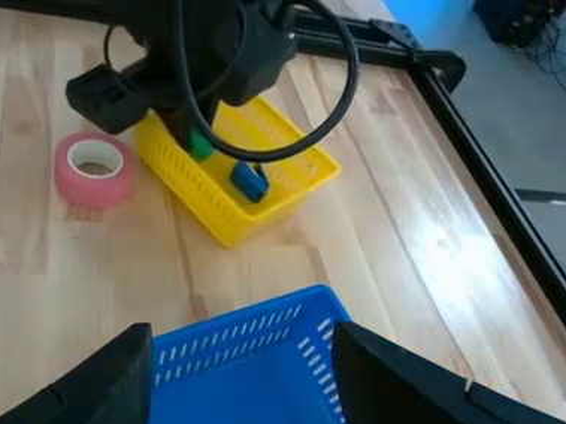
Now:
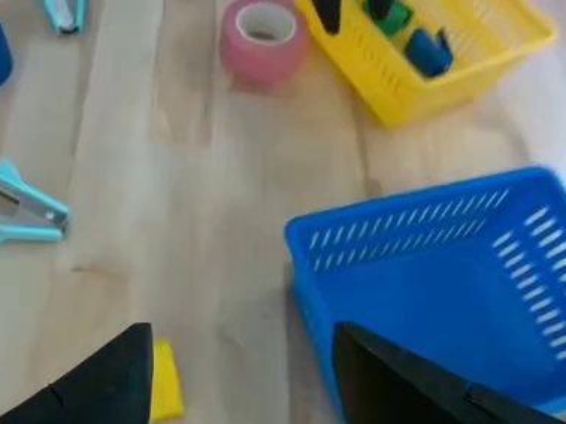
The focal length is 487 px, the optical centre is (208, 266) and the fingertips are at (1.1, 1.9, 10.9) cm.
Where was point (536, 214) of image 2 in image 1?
[325, 321]
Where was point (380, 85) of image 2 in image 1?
[215, 215]
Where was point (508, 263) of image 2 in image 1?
[310, 362]
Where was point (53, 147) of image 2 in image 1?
out of view
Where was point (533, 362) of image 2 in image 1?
out of view
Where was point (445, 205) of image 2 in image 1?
[254, 322]
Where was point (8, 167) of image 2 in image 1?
out of view
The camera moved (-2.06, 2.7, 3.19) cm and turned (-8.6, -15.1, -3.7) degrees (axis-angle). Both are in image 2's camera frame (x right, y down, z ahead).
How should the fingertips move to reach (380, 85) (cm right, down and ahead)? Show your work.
In image 1: (215, 215)
Lens distortion: small
Without the rotation = (215, 215) rotated by (8.6, 15.1, 3.7) degrees = (355, 140)
Shift in y = 140 - 85 = 55 px
Pixels from centre = 140 - 266 = -126 px
Depth = (focal length × move down - pixels from centre × move ahead) / shift = (487 × 2.7 - (-126) × 3.19) / 55 = (1314.9 - (-401.94)) / 55 = 1716.84 / 55 = 31.2 cm
Right of the camera = (x - centre x) × depth / focal length = (380 - 208) × 31.2 / 487 = 11.0 cm
Down from the camera = (y - centre y) × depth / focal length = (85 - 266) × 31.2 / 487 = -11.6 cm
From the fingertips = (right, down, depth) - fingertips = (11.0, -11.6, 31.2) - (1.1, 1.9, 10.9) = (9.9, -13.5, 20.3) cm
If I closed now, would that point be between the fingertips? no
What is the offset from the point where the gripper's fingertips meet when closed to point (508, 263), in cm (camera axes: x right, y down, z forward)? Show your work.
In image 1: (310, 362)
Lens distortion: small
Without the rotation = (310, 362) rotated by (8.6, 15.1, 3.7) degrees = (447, 304)
Shift in x = 447 - 508 = -61 px
Pixels from centre = 447 - 208 = 239 px
Depth = (focal length × move right - pixels from centre × move ahead) / shift = (487 × (-2.06) - 239 × 3.19) / (-61) = (-1003.22 - 762.41) / (-61) = -1765.63 / (-61) = 28.9 cm
Right of the camera ≈ 18.0 cm
Down from the camera ≈ -0.2 cm
From the fingertips = (right, down, depth) - fingertips = (18.0, -0.2, 28.9) - (1.1, 1.9, 10.9) = (16.9, -2.1, 18.0) cm
If I closed now, would that point be between the fingertips? no
